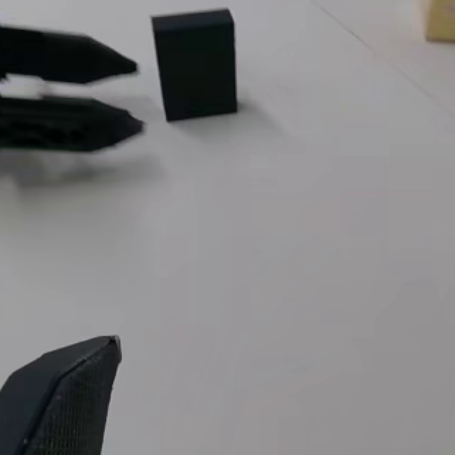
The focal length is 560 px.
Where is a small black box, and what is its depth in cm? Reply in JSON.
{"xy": [196, 43], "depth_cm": 30.2}
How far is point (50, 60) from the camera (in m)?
0.320
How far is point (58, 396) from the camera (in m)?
0.073
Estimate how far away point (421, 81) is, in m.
0.367
